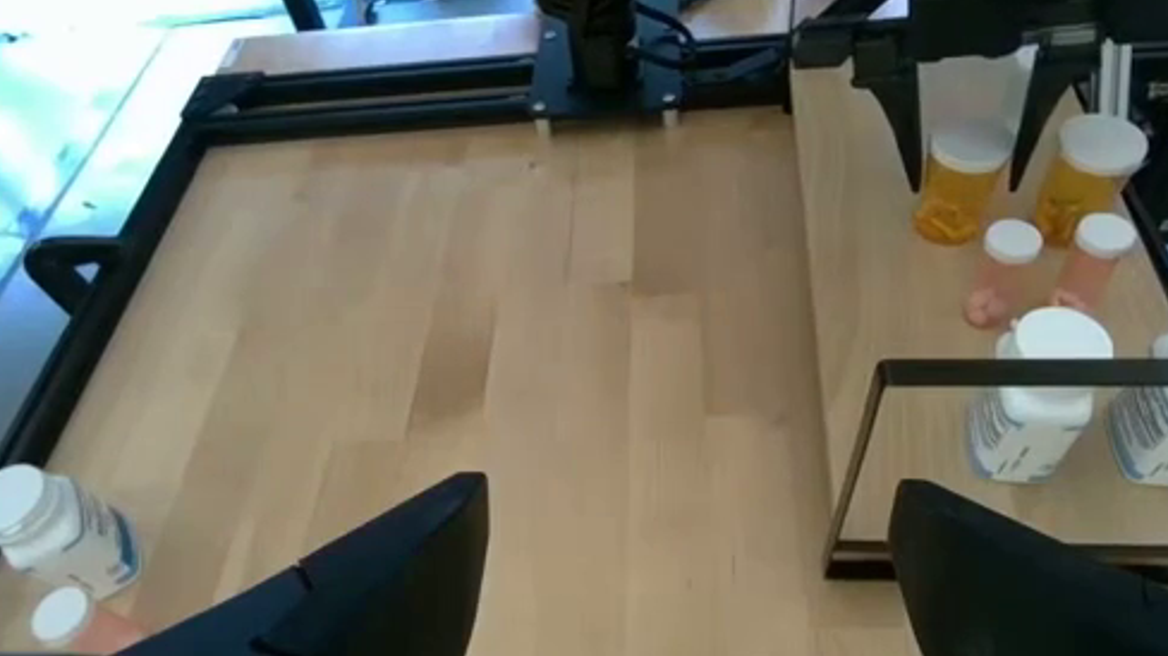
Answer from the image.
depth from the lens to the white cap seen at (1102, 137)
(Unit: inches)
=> 16.8 inches.
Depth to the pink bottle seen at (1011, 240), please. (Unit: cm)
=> 39.3 centimeters.
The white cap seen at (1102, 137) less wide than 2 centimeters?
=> No.
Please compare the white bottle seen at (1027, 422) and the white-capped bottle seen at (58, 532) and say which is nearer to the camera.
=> The white bottle.
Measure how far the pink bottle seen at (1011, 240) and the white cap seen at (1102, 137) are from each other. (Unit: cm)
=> 10.0 centimeters.
